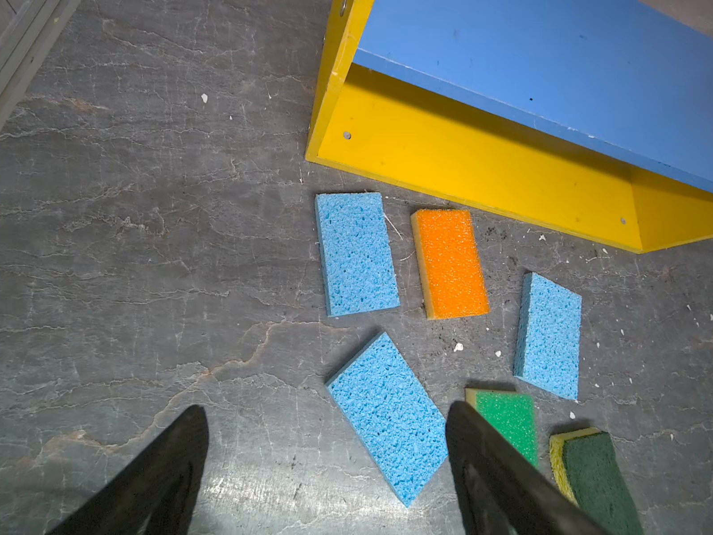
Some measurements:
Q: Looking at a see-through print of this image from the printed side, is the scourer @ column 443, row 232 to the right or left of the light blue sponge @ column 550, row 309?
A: left
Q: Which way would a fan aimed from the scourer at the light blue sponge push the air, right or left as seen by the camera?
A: right
